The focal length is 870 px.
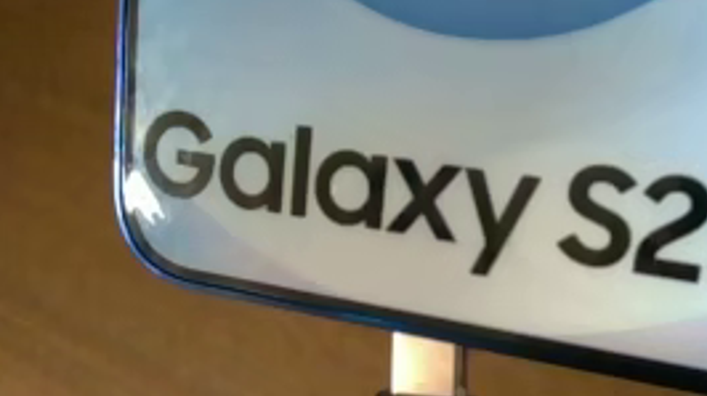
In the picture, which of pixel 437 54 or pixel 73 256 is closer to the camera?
pixel 437 54

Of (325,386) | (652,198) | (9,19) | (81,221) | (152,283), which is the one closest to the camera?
(652,198)

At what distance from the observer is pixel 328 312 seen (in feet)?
0.272

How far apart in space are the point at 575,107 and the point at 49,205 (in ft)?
1.641

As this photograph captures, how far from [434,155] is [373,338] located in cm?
35.9

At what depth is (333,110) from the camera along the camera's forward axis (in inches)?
3.13

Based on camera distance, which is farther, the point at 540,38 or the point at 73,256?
the point at 73,256

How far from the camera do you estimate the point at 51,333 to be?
49.1 cm

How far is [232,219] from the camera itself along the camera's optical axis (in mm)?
84

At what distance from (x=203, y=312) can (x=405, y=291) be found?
1.311 ft

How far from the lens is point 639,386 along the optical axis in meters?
0.376

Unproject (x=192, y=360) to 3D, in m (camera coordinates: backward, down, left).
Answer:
(-0.455, 0.085, 0.083)

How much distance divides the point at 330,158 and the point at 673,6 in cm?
3.2

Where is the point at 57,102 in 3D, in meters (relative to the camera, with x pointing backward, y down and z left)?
(-0.565, -0.058, 0.183)

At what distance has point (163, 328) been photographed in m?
0.469

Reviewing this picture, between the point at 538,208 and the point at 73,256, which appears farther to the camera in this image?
the point at 73,256

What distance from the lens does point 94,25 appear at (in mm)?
584

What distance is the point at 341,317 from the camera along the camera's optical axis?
8.2 centimetres

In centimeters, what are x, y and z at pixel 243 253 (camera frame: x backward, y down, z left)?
(-8.4, 0.6, 1.0)

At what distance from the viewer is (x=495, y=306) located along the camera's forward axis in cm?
7.5

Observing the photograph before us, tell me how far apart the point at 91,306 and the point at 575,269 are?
452 mm

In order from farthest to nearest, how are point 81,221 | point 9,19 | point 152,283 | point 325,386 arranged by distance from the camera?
point 9,19 → point 81,221 → point 152,283 → point 325,386

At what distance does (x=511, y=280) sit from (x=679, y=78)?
22 mm
